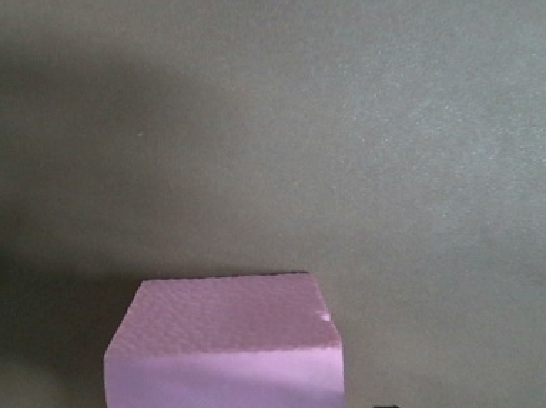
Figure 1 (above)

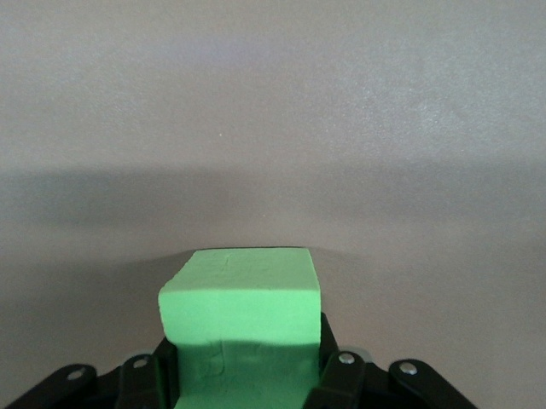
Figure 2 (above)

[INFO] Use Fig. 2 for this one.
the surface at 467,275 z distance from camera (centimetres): 18
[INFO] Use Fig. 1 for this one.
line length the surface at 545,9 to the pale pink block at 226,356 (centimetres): 15
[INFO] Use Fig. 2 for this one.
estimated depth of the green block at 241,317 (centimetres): 12
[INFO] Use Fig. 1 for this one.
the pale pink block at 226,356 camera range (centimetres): 13
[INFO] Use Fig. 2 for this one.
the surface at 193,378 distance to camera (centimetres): 13
